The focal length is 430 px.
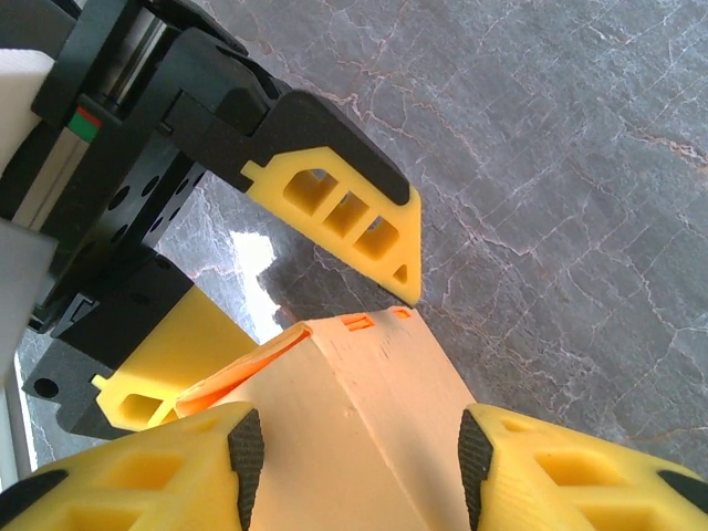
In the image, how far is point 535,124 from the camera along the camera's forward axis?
177 mm

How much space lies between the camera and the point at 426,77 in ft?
0.63

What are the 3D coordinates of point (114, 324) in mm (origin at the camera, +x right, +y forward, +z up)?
(-69, 122, -18)

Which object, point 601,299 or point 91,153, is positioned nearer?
point 91,153

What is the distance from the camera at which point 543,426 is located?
78 millimetres

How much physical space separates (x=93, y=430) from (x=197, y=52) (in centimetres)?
10.3

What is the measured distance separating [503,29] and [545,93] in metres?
0.04

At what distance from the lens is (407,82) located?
196 millimetres

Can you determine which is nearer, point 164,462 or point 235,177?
point 164,462

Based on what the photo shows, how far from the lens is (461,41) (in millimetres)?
190

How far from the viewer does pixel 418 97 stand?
0.635 ft

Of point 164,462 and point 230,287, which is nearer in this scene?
point 164,462

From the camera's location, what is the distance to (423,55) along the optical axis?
0.20m

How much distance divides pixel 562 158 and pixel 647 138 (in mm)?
30

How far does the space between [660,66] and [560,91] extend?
0.118ft

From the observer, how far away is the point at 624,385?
0.517 feet

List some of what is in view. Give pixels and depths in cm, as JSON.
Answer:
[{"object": "paper box", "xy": [365, 430], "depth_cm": 8.4}]

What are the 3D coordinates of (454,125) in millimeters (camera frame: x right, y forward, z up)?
(41, 187, 59)
